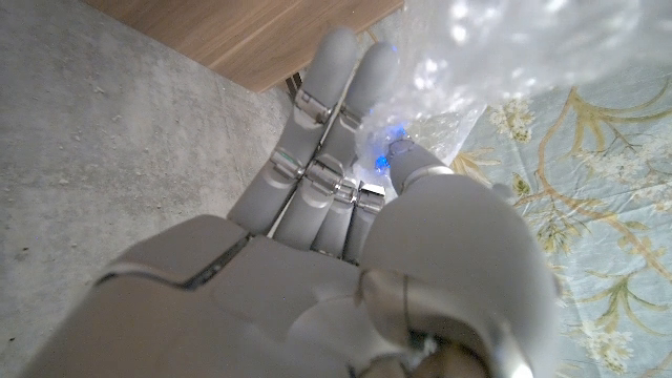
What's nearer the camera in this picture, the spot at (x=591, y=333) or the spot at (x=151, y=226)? The spot at (x=151, y=226)
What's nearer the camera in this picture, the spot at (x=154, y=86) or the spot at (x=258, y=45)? The spot at (x=154, y=86)
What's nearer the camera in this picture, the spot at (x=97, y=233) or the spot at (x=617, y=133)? The spot at (x=97, y=233)
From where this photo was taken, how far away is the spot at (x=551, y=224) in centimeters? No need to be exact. Around 44 centimetres
